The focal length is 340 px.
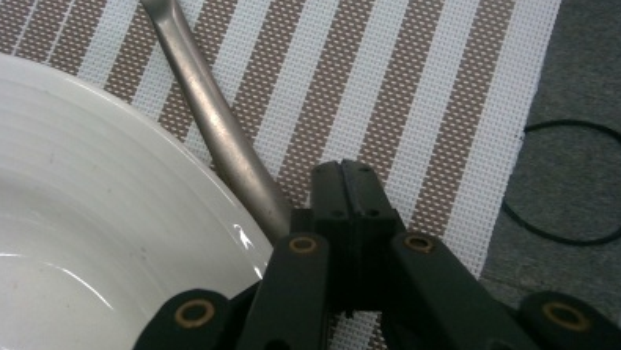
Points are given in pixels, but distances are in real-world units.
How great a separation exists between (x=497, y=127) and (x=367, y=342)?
8.2 centimetres

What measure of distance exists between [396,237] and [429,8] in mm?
88

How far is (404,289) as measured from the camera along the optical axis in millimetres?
65

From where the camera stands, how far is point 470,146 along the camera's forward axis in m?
0.114

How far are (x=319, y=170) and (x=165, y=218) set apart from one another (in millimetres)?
45

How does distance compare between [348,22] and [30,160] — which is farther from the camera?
[348,22]

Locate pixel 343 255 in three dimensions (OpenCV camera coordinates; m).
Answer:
(0.007, 0.018, 0.077)

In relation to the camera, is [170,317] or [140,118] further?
[140,118]

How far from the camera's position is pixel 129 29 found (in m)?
0.118

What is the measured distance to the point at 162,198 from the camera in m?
0.080

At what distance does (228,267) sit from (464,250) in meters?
0.077

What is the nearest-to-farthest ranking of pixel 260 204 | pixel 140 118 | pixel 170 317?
pixel 170 317 → pixel 140 118 → pixel 260 204

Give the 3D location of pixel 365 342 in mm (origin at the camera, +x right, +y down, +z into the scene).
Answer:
(17, 52, 107)

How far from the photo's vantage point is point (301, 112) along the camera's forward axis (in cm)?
11.6

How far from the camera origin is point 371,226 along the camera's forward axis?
75mm

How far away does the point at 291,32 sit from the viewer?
0.118 m

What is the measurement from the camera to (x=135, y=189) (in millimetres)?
80
